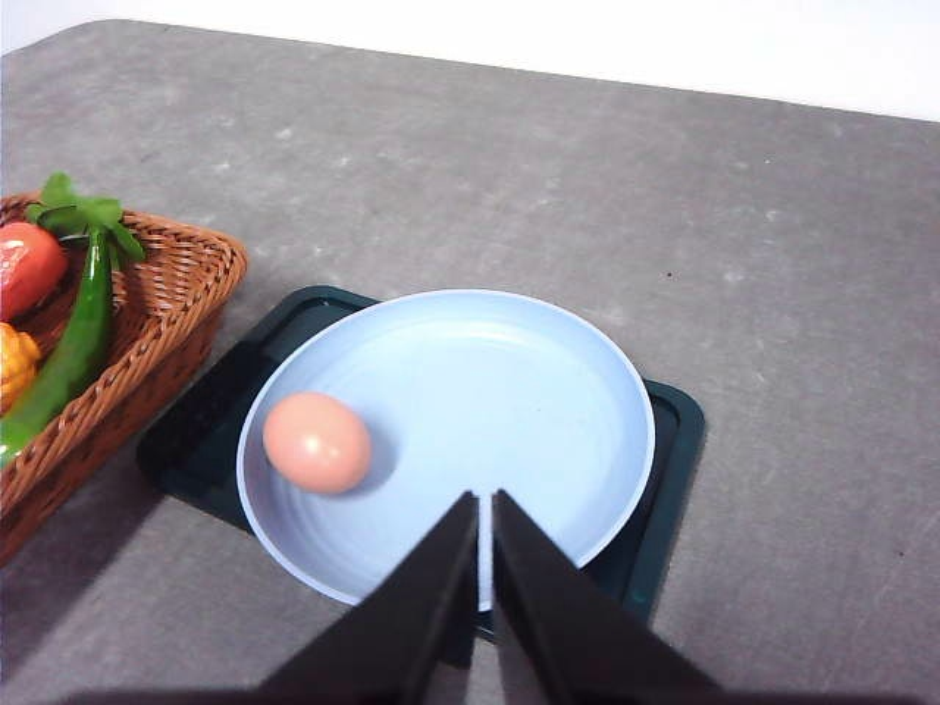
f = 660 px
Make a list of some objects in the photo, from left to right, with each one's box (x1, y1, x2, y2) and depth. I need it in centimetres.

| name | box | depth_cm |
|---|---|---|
| brown wicker basket | [0, 194, 247, 565] | 41.3 |
| red tomato | [0, 222, 68, 322] | 38.2 |
| green chili pepper | [0, 173, 144, 467] | 35.5 |
| orange pumpkin | [0, 323, 41, 414] | 34.8 |
| black tray | [137, 286, 704, 621] | 35.0 |
| light blue plate | [236, 289, 654, 604] | 36.6 |
| orange egg | [263, 392, 372, 494] | 29.8 |

